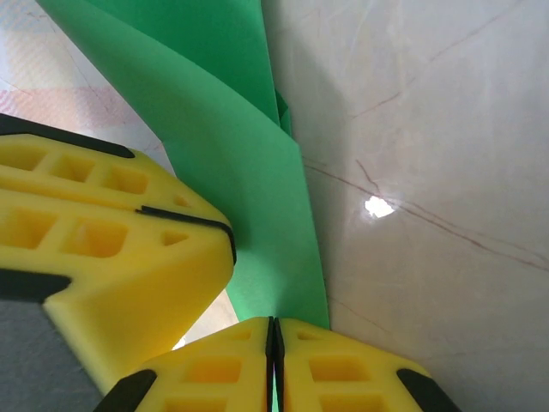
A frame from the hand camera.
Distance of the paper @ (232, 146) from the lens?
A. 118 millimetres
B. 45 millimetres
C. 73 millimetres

C

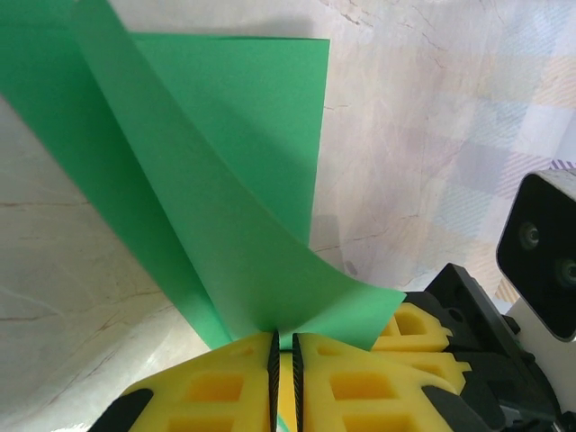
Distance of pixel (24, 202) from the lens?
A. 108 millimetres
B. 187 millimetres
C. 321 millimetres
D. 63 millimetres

D

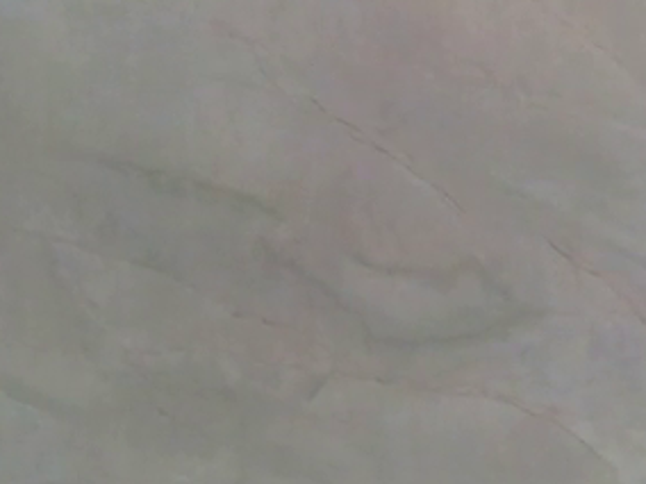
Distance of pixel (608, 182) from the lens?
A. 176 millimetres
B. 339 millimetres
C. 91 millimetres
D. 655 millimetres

B

